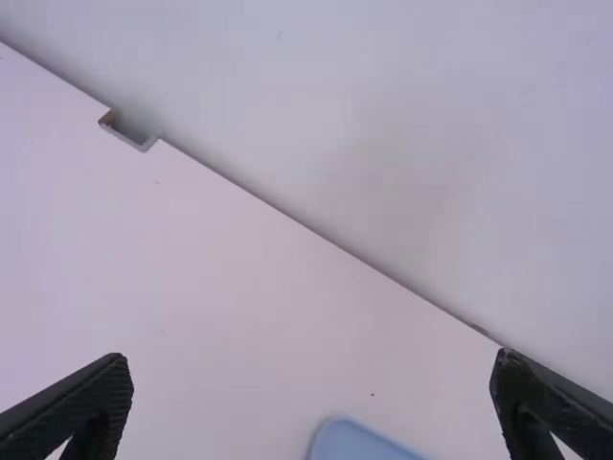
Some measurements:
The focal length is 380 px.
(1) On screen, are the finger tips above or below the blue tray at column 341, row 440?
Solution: above
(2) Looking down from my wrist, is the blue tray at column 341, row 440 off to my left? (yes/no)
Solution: no
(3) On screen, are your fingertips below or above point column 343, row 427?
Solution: above
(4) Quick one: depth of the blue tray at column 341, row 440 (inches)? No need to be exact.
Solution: 16
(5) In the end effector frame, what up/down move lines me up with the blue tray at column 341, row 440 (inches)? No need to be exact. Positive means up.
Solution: -12
